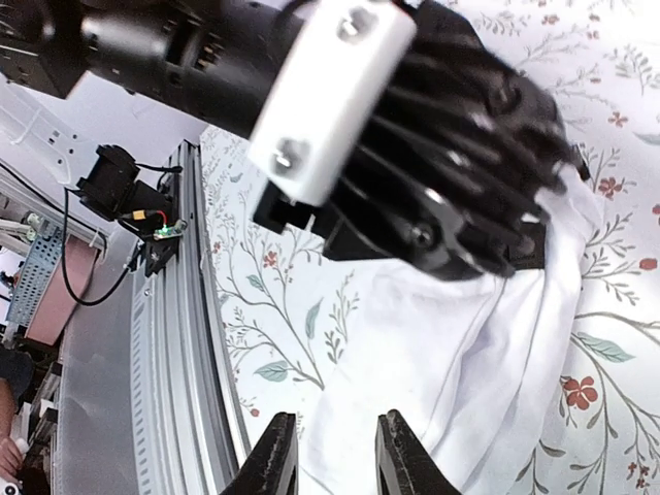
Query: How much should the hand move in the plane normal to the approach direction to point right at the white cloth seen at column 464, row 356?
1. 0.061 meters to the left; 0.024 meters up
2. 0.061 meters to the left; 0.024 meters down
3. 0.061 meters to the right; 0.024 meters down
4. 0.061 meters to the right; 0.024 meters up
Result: 3
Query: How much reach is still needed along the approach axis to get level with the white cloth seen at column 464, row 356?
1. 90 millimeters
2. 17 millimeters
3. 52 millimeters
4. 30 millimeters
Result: 3
